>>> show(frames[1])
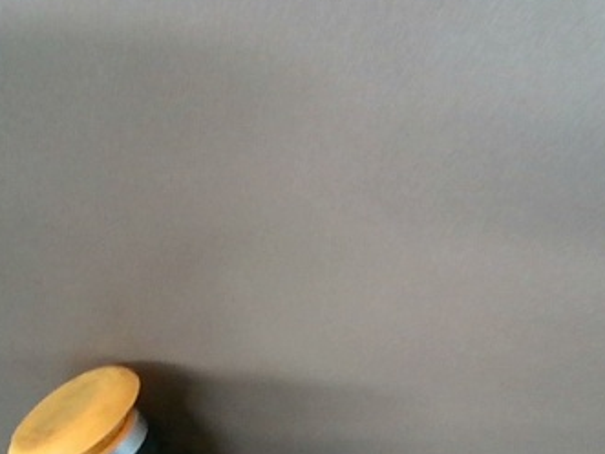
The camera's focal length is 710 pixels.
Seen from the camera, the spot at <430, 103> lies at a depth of 7.1 in.
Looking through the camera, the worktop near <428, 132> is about 7.2 in away.
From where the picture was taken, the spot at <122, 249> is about 7.5 in away.
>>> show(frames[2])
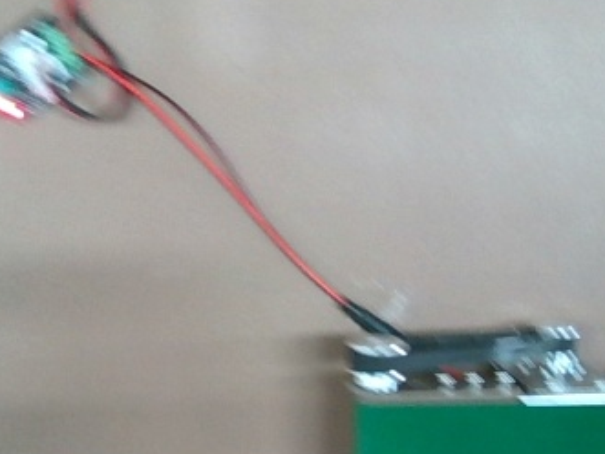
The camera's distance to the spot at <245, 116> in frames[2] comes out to 15.0 in.
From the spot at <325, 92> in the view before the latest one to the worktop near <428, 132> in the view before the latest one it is 1.1 in.
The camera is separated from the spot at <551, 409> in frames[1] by 8.1 in.
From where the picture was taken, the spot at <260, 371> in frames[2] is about 15.5 in away.
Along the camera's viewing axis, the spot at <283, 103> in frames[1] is 7.0 in out.
